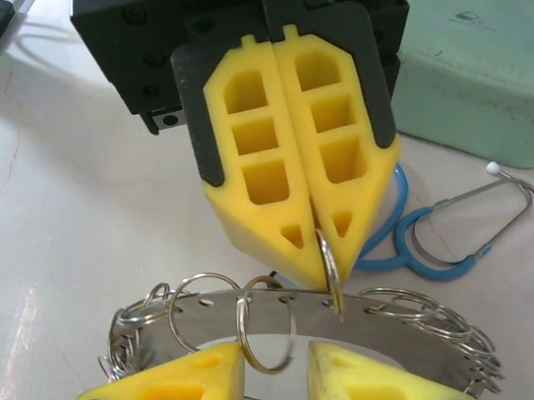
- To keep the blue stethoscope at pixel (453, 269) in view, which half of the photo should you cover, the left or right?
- left
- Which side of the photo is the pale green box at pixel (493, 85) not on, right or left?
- left
